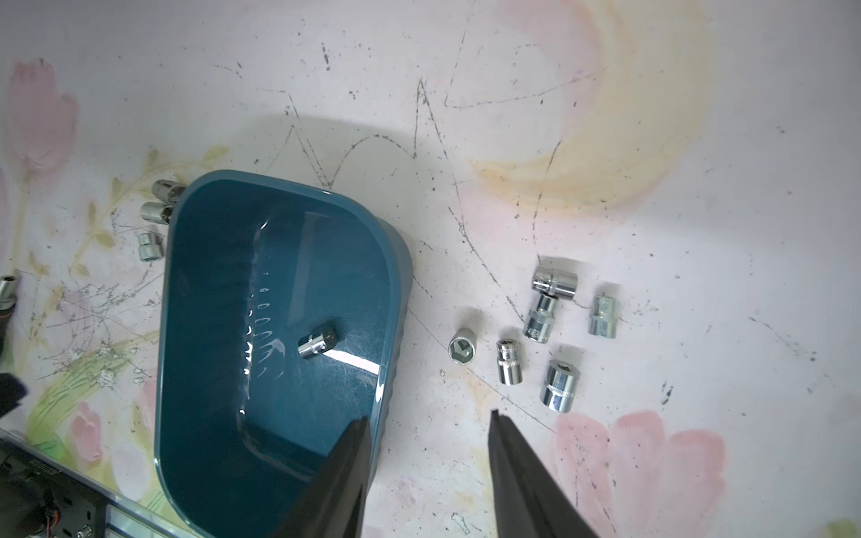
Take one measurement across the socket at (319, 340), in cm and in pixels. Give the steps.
Physical size ≈ 3.1 cm
Edges: (298, 352), (335, 332)
Size in the image = sqrt((335 - 298)^2 + (352 - 332)^2) = 42 px
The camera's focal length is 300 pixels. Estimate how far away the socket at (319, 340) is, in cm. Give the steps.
Depth = focal length * physical size / size in the image = 300 * 3.1 / 42 = 22.1 cm
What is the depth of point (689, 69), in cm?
17.6
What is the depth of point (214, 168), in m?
0.267
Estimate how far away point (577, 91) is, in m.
0.191
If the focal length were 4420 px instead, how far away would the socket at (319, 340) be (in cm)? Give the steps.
Depth = focal length * physical size / size in the image = 4420 * 3.1 / 42 = 326.2 cm
